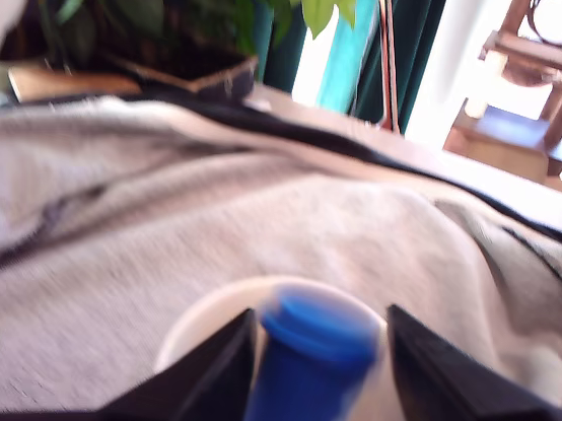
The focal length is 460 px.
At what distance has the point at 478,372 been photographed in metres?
0.088

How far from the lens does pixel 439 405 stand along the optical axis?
0.090m

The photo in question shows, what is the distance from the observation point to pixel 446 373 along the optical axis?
0.291 feet

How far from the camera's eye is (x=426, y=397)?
0.318ft

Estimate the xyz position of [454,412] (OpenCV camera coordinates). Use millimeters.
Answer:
(32, 37, 83)

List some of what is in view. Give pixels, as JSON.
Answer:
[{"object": "blurred blue coffee capsule", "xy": [307, 382]}]

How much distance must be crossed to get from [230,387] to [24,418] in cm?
5.3

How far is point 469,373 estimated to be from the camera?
0.088 meters

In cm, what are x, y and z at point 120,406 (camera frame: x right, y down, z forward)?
(-2.8, 3.4, 8.2)

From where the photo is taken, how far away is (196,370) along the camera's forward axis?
95 millimetres

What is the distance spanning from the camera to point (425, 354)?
0.098 m

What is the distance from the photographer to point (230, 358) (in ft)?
0.346
